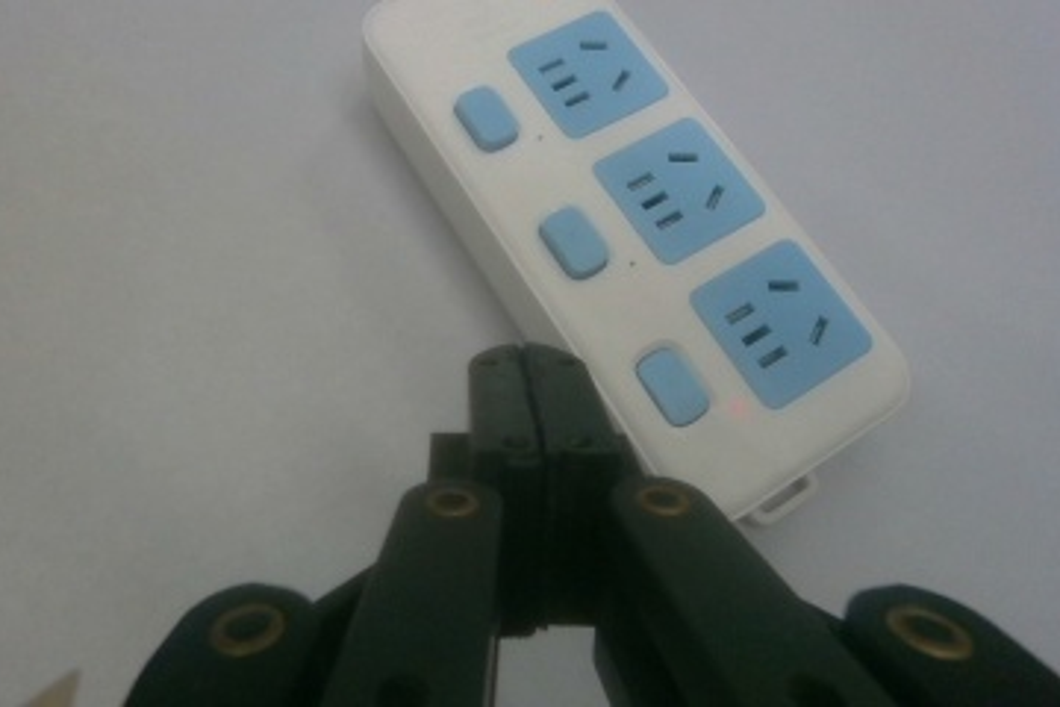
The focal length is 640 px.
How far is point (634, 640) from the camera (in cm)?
6.8
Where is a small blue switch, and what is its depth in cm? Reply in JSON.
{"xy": [572, 245], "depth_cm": 15.3}
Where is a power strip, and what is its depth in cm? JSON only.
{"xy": [637, 222], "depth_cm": 15.8}
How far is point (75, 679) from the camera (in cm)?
15.0
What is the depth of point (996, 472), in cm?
17.5
